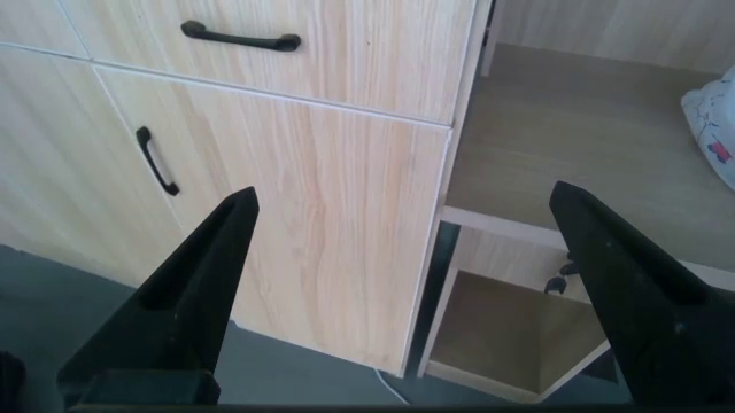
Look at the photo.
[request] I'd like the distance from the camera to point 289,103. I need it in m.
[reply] 0.442
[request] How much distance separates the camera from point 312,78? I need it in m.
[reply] 0.407
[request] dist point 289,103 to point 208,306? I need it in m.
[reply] 0.385
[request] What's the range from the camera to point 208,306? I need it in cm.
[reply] 9.3
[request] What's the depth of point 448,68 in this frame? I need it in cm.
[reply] 34.7
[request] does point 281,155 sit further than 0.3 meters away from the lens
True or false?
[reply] true
